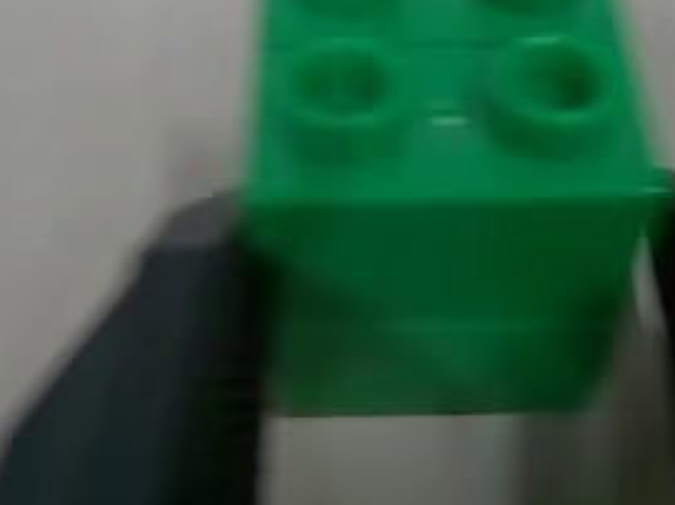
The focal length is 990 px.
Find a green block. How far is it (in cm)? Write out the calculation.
Location: (448, 146)
Endpoints: (248, 161), (656, 161)
Size in the image = 656 - 248 = 408 px
Actual size ≈ 3.3 cm
Distance = focal length × actual size / size in the image = 990 × 3.3 / 408 = 8.0 cm
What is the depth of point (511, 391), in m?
0.094
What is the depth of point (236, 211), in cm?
8.7
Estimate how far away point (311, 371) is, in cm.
9.7
